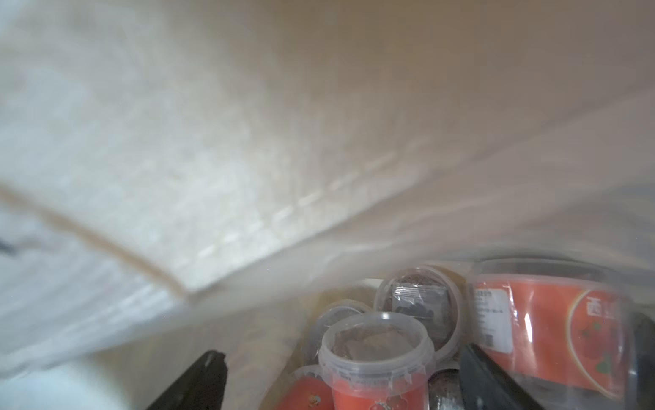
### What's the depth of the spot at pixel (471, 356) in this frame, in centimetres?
Close to 8.5 cm.

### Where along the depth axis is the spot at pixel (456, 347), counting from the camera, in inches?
It's about 7.9 in away.

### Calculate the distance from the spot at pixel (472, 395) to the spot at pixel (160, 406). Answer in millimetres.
Approximately 86 mm.

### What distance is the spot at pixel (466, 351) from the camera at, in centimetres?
The depth is 8.9 cm.

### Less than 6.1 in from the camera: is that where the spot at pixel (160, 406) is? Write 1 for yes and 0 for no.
1

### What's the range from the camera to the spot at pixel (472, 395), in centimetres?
It's 8.5 cm away.

